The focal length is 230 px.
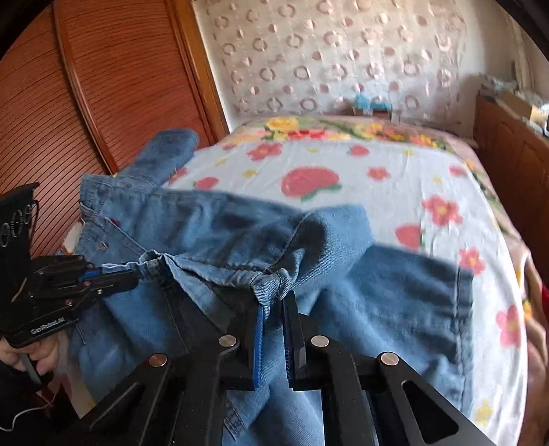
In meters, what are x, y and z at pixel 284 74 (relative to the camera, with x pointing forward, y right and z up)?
(1.825, 0.090, 1.351)

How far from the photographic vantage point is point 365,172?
43.2cm

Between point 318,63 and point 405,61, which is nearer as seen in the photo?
point 405,61

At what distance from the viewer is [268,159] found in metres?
0.527

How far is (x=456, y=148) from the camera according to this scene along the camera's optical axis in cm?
99.2

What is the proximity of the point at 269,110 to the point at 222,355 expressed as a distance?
2372mm

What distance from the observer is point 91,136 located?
66.0 cm

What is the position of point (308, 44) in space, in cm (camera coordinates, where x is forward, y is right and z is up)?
(155.8, 28.7, 152.4)

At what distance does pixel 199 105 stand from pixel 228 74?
104.3cm

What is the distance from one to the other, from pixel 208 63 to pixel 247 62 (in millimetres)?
415

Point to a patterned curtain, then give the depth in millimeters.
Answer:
[329, 51], 1551 millimeters

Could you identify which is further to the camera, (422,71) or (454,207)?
(422,71)

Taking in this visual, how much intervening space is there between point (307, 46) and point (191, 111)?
1.202m

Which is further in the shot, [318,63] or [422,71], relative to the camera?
[318,63]

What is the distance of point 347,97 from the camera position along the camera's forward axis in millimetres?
1797

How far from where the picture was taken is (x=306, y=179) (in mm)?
443

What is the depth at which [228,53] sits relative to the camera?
1789mm

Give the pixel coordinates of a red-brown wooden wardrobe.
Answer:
(90, 99)

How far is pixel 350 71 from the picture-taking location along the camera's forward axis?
1.620 meters
